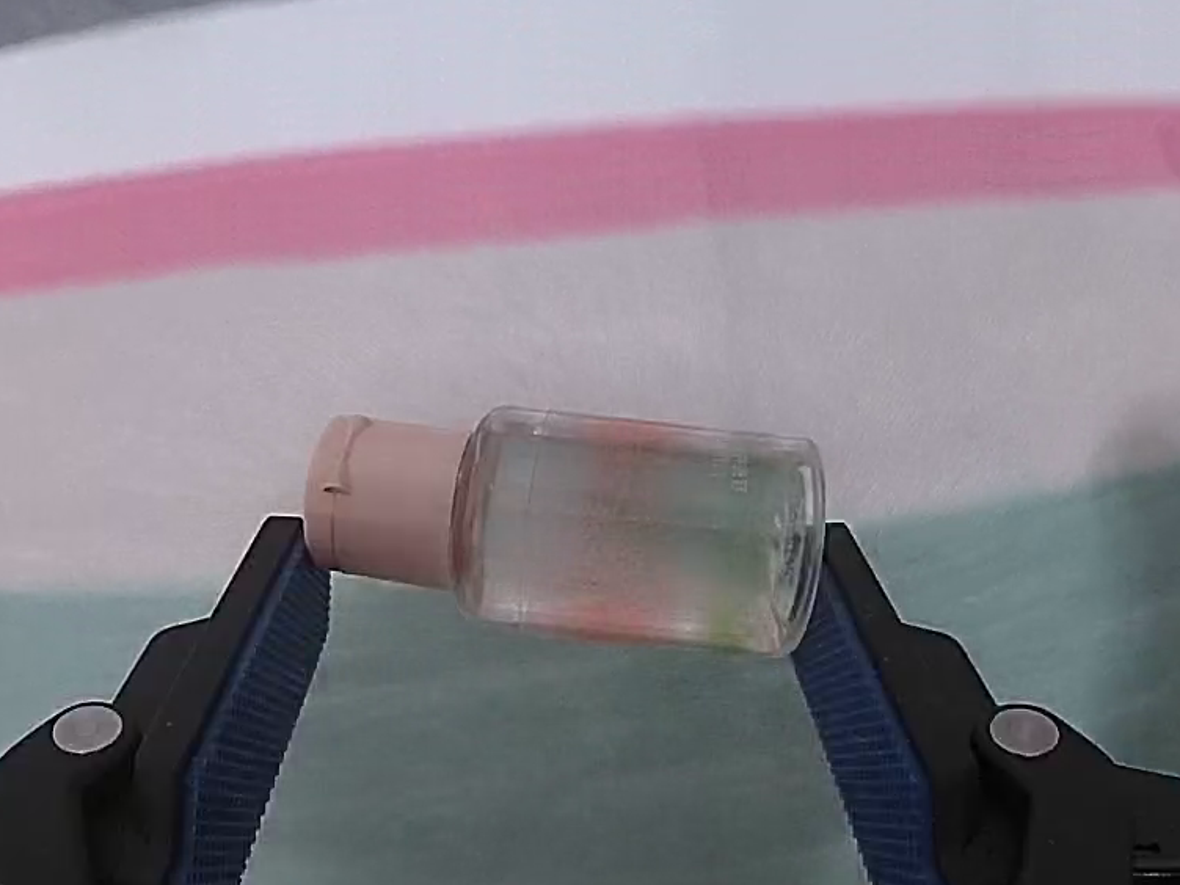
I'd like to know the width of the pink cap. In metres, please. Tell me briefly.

The pink cap: about 0.018 m.

